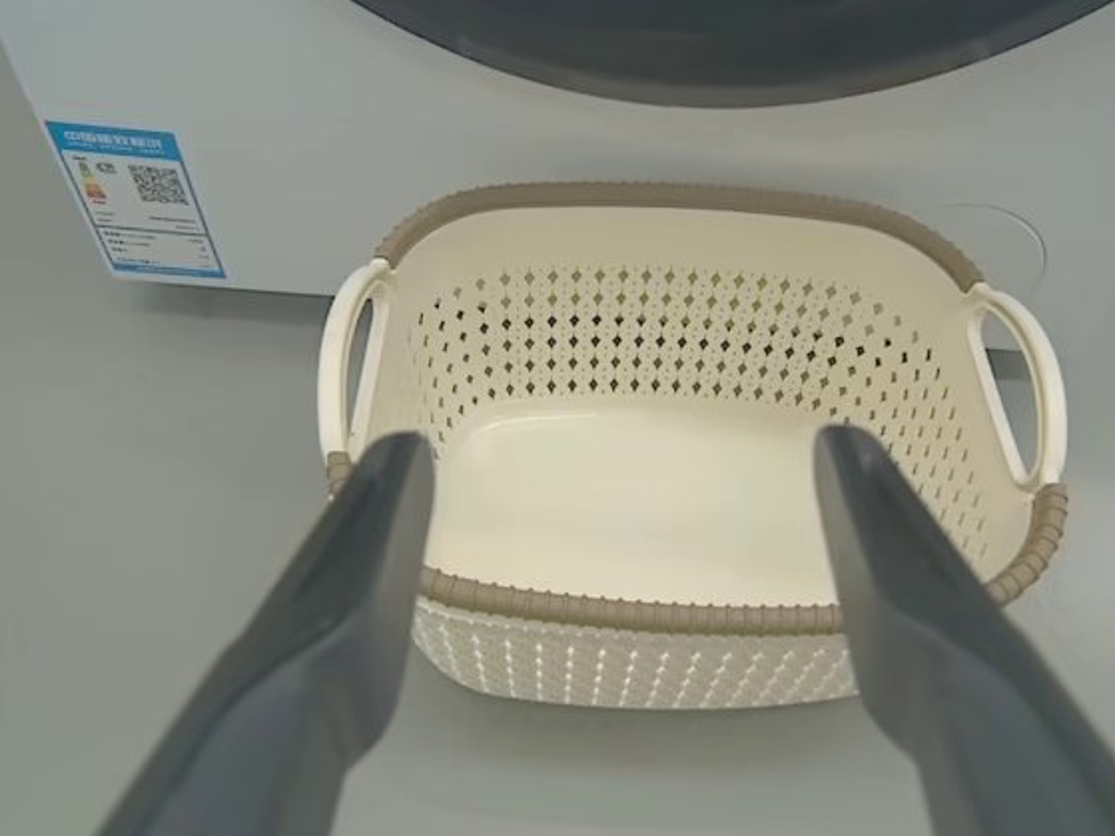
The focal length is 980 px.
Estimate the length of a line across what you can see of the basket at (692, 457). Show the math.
True span ≈ 19.3 cm
Opposite edges: (692, 188), (692, 707)
Apparent span = 707 - 188 = 519 px
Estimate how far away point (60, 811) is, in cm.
33.6
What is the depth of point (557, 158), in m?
0.39
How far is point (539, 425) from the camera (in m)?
0.45
